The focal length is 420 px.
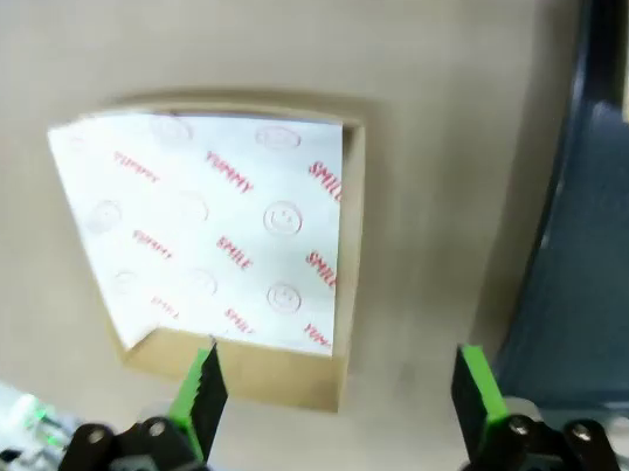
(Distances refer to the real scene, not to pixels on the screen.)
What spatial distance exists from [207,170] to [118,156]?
0.040m

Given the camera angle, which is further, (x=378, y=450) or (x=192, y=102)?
(x=378, y=450)

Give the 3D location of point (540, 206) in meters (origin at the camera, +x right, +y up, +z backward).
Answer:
(0.096, 0.013, -0.162)

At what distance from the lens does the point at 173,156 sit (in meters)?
0.169

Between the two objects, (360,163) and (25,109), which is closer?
(360,163)

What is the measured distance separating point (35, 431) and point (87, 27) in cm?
65.5

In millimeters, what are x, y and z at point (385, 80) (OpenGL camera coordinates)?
(27, 60, -155)

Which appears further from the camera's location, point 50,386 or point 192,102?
point 50,386

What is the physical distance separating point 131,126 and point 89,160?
27 mm

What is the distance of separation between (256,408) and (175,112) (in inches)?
7.35

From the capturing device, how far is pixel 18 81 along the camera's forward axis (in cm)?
18.7

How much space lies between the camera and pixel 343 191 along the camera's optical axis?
17.6 centimetres

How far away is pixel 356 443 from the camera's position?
0.826 ft

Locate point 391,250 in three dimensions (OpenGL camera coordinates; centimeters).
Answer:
(3.4, -0.7, -18.7)

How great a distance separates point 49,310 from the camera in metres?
0.261

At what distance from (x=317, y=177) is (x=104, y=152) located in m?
0.092

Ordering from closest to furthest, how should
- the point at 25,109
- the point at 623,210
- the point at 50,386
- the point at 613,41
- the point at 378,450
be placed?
the point at 613,41
the point at 623,210
the point at 25,109
the point at 378,450
the point at 50,386

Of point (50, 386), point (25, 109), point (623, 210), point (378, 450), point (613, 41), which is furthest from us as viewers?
point (50, 386)

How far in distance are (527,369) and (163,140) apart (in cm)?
20.9

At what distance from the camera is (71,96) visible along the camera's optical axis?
0.607 feet

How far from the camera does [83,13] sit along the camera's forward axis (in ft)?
0.540

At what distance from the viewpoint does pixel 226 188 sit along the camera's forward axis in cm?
18.3

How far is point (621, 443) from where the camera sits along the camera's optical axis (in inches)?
7.61
